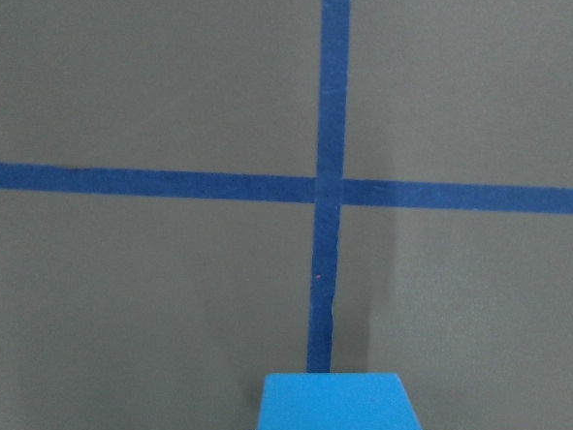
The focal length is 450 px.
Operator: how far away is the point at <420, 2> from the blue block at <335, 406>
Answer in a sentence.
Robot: They're about 138 mm apart.
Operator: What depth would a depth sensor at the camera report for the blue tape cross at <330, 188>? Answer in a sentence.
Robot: It's 167 mm away.
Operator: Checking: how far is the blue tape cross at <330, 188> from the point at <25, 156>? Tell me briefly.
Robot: roughly 114 mm
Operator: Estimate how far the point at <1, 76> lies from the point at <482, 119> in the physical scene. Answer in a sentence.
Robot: They're about 175 mm apart.
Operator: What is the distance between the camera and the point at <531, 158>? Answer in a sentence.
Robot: The point at <531, 158> sits about 163 mm away.
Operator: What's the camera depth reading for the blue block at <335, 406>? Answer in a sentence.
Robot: The depth is 140 mm.
